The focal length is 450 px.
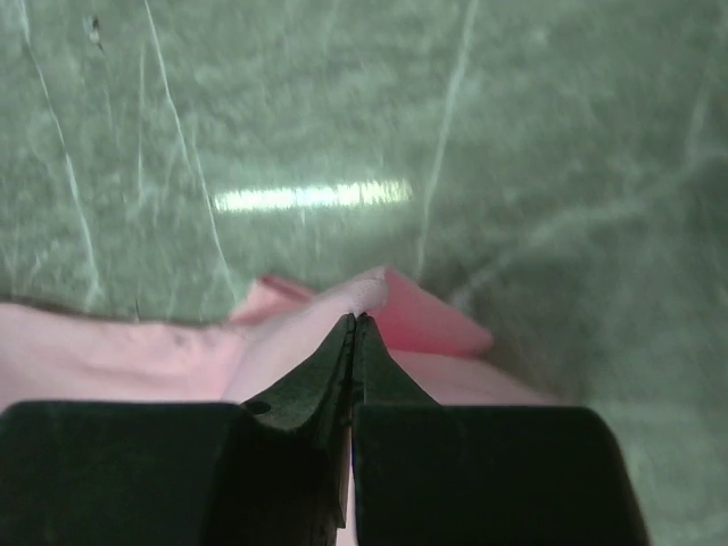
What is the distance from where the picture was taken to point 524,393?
252 mm

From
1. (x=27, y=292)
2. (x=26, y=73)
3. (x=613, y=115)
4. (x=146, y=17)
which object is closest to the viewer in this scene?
(x=613, y=115)

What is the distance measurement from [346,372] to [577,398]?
19.5 cm

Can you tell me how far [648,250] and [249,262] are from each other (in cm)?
22.8

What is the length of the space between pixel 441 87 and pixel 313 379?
0.195 meters

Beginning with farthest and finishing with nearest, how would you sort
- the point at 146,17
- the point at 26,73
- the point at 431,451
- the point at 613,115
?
the point at 26,73
the point at 146,17
the point at 613,115
the point at 431,451

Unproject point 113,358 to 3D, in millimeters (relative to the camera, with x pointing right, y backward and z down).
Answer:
(-195, -334, 66)

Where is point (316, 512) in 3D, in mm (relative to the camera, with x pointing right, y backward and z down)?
(-9, -68, 37)

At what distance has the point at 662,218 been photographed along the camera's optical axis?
0.720 ft

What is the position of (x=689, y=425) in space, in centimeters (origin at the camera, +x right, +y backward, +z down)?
(16.7, -23.3, 8.2)

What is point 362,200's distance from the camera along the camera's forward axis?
0.261m

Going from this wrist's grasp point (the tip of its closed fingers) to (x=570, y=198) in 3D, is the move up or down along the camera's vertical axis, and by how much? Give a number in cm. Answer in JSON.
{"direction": "up", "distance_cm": 5.6}

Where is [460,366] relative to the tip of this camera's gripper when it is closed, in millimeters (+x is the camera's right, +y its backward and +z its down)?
(55, -104, 36)

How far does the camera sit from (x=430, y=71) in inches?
9.35

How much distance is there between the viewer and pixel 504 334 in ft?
0.825

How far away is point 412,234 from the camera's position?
256 millimetres

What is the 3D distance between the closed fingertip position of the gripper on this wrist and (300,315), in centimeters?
13.4

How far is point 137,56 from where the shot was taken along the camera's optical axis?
285 mm

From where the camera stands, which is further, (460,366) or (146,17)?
(146,17)

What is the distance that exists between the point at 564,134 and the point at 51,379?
408mm

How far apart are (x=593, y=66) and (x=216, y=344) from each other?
0.276 metres

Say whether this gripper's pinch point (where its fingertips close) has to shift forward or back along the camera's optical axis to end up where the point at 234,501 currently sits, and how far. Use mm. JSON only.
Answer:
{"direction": "back", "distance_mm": 115}

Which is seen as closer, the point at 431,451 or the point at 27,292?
the point at 431,451

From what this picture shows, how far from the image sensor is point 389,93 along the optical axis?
0.246 m

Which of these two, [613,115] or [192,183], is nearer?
[613,115]

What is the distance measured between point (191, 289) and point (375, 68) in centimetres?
18.6

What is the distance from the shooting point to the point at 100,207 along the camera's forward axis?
314 millimetres
